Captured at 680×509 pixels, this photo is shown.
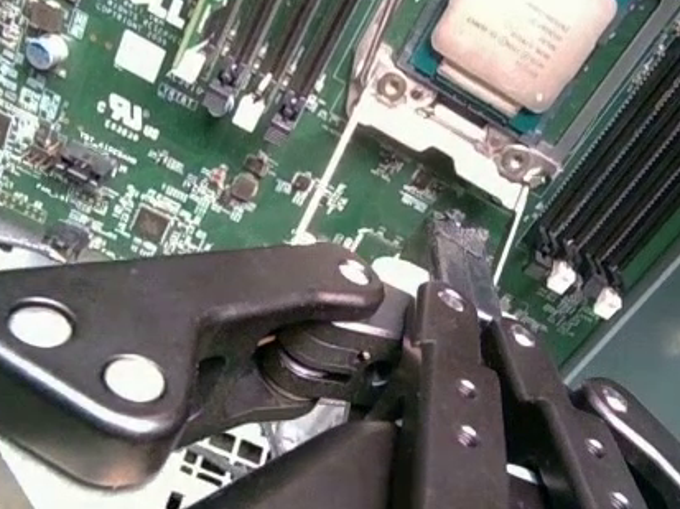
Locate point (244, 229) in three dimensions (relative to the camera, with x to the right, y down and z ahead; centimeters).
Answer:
(-3.3, -0.8, 23.6)

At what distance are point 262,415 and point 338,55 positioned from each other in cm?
13.1

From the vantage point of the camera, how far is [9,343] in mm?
68

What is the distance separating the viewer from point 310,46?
20.1 cm

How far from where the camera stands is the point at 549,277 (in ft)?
0.712

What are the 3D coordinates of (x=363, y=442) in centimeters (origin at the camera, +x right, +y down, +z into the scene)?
(0.3, 2.4, 8.1)

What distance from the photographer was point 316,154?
0.220 metres

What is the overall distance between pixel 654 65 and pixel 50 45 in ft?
0.601

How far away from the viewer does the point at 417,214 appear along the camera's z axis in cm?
22.7

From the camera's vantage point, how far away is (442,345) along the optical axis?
0.101 metres

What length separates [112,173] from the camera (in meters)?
0.230

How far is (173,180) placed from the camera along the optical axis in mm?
229

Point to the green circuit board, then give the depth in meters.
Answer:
[183,122], 0.219 meters

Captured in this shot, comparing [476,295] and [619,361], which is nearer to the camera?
[476,295]

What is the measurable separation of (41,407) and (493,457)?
0.051m

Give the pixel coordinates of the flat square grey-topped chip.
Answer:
(535,20)

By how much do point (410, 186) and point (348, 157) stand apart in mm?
23

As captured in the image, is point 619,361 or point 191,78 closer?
point 191,78

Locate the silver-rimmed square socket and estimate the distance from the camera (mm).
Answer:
(402, 91), 201 mm

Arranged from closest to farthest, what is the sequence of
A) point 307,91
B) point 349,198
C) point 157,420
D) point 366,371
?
1. point 157,420
2. point 366,371
3. point 307,91
4. point 349,198
